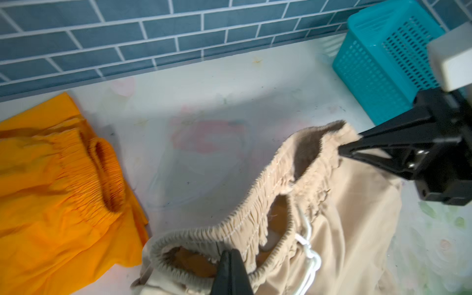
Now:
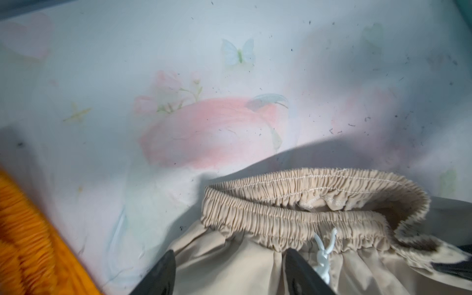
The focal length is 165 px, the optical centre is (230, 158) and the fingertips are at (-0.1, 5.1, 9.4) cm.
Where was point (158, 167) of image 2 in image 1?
[179, 150]
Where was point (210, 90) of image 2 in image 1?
[208, 115]
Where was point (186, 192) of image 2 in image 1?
[193, 164]
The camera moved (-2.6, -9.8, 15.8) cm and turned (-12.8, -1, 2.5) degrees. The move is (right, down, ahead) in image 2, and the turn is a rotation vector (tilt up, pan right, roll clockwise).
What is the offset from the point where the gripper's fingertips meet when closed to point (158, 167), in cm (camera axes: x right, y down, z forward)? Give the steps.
In image 1: (179, 150)
Lens distortion: small
Corrected for the turn = (179, 150) rotated by (12.8, 1, -2.5) degrees = (179, 114)
Disparity in y = 114 - 167 = -53 px
Pixels from centre = 114 - 158 = -44 px
Depth = (focal length · move down - pixels from centre · move ahead) / disparity = (165 · (-9.8) - (-44) · 15.8) / (-53) = (-1617 - (-695.2)) / (-53) = -921.8 / (-53) = 17.4 cm
Right of the camera = (x - centre x) · depth / focal length = (158 - 230) · 17.4 / 165 = -7.6 cm
Down from the camera = (y - centre y) · depth / focal length = (167 - 158) · 17.4 / 165 = 0.9 cm
Offset = (right, down, depth) - fingertips = (-7.6, 0.9, 17.4) - (-0.1, 5.1, 9.4) = (-7.5, -4.2, 8.0) cm
Between the fingers? no
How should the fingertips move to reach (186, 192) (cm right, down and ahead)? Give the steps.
In image 1: (193, 164)
Lens distortion: small
Corrected for the turn = (193, 164) rotated by (12.8, 1, -2.5) degrees = (195, 128)
Disparity in y = 128 - 192 = -64 px
Pixels from centre = 128 - 158 = -30 px
Depth = (focal length · move down - pixels from centre · move ahead) / disparity = (165 · (-9.8) - (-30) · 15.8) / (-64) = (-1617 - (-474)) / (-64) = -1143 / (-64) = 17.9 cm
Right of the camera ≈ -4.7 cm
Down from the camera ≈ 3.4 cm
Offset = (right, down, depth) - fingertips = (-4.7, 3.4, 17.9) - (-0.1, 5.1, 9.4) = (-4.6, -1.7, 8.5) cm
Between the fingers? no
